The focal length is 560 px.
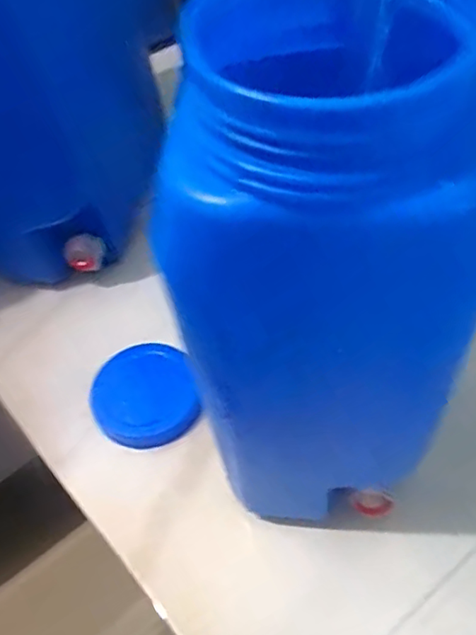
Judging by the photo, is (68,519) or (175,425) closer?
(175,425)

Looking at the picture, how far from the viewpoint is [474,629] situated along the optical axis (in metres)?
0.420

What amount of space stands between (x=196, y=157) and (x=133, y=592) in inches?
59.43

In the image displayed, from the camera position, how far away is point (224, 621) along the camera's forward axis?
1.532 ft

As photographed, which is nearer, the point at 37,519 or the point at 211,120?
the point at 211,120

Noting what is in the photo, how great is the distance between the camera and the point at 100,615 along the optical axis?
1433 millimetres

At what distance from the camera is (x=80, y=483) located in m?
0.573

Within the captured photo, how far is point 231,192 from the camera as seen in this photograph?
0.759 feet

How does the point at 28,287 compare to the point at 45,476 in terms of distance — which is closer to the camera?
the point at 28,287

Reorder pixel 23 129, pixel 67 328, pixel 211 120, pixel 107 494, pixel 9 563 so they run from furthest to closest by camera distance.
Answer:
1. pixel 9 563
2. pixel 23 129
3. pixel 67 328
4. pixel 107 494
5. pixel 211 120

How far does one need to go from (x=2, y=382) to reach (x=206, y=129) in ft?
1.651

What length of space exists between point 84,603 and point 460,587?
1.255 m

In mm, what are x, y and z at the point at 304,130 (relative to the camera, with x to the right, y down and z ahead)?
(23, -60, 207)

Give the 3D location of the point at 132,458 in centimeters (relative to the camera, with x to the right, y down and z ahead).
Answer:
(-11.1, 15.0, 58.0)

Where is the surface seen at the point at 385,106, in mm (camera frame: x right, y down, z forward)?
(48, -65, 198)

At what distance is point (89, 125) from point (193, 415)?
489 millimetres

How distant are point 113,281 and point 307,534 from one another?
0.395m

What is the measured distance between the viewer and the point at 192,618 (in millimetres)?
472

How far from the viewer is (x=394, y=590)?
46.0cm

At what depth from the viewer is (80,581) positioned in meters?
1.401

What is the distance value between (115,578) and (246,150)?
1.483 meters

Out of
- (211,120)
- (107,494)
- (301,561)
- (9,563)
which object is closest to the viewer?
(211,120)

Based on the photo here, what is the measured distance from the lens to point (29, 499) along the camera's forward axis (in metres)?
1.347
